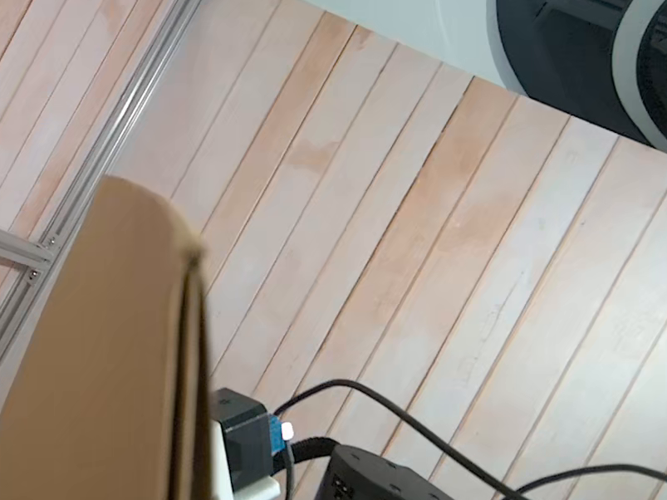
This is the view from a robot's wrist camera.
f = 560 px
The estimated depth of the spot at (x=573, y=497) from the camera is 33.7 in.
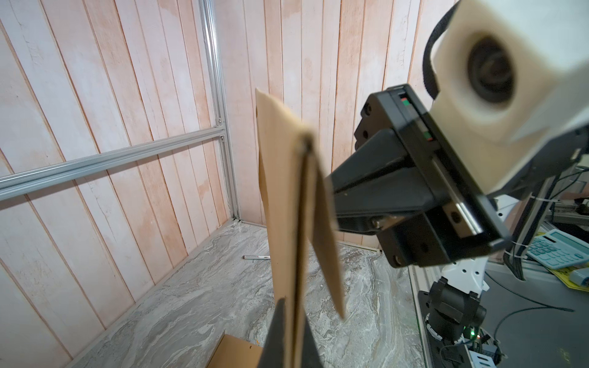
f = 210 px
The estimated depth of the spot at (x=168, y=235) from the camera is 26.6 in.
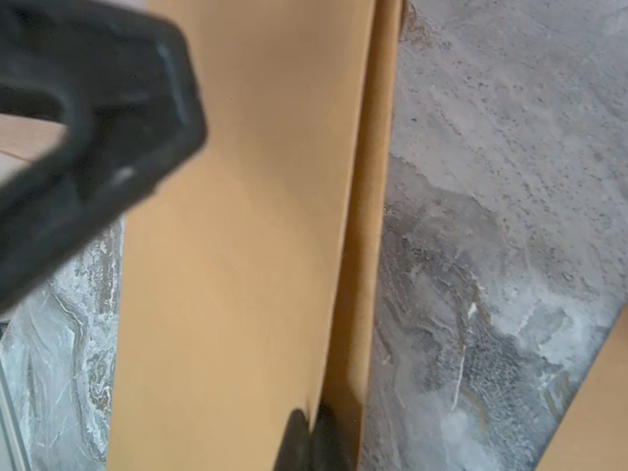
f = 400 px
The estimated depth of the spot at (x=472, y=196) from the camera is 8.4 in.
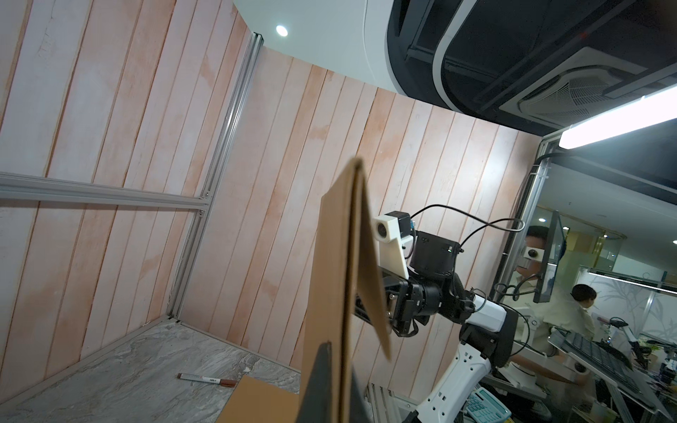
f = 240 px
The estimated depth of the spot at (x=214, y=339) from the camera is 29.3 in.
